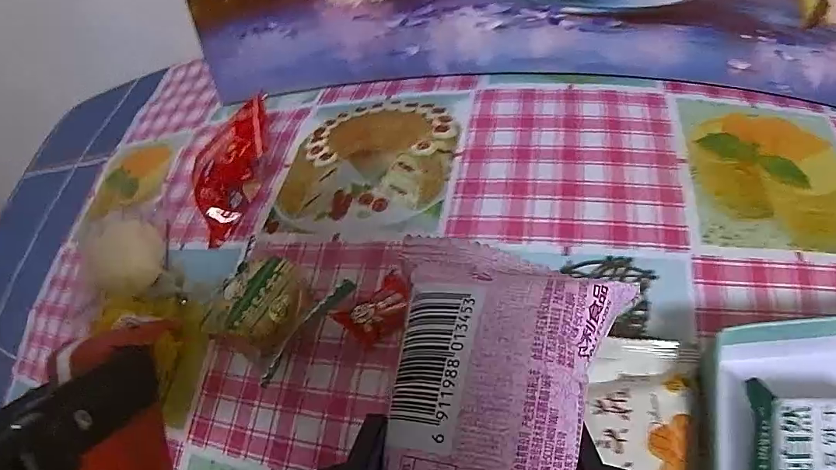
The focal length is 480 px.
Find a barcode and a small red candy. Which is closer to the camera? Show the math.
Barcode: pixel (440, 329), depth ≈ 10.4 cm
Small red candy: pixel (371, 318), depth ≈ 20.6 cm
Compare the depths: 10.4 < 20.6
Closer: barcode
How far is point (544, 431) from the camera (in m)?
0.092
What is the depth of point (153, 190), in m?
0.320
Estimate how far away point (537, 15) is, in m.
0.258
